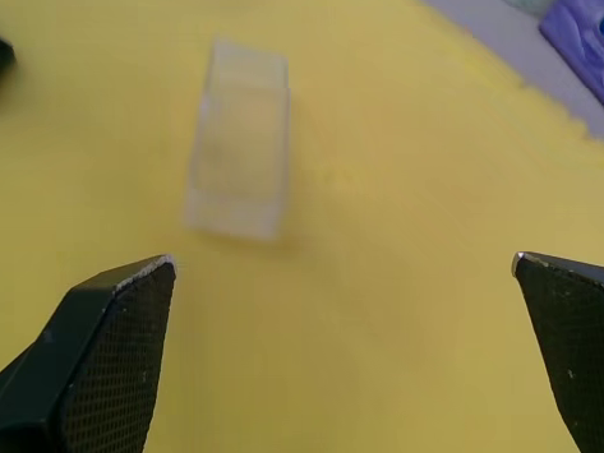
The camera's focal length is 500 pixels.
### Which is farther out, the point at column 434, row 29 or the point at column 102, row 360? Format: JSON
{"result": "point at column 434, row 29"}

### Calculate the distance from the point at column 100, row 423 to the point at column 575, row 324. Report lengths in centimeters. Format: JSON
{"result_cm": 7.3}

### What distance separates the point at column 124, row 323 from the point at column 102, row 388? Report lengths in centimeters. Format: JSON
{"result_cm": 1.1}

### How far does the point at column 575, row 324 lie from the point of view of this shot? Report lengths in centimeters. Format: JSON
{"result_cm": 8.1}

### Of the two, the point at column 313, row 184 and the point at column 100, row 423, which is closest to the camera? Format: JSON
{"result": "point at column 100, row 423"}

### distance from camera to the point at column 102, row 388? Report lengths in centimeters. Format: JSON
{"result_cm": 6.6}

### depth of the point at column 124, row 323
Report lengths in centimeters. Format: JSON
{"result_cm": 7.4}

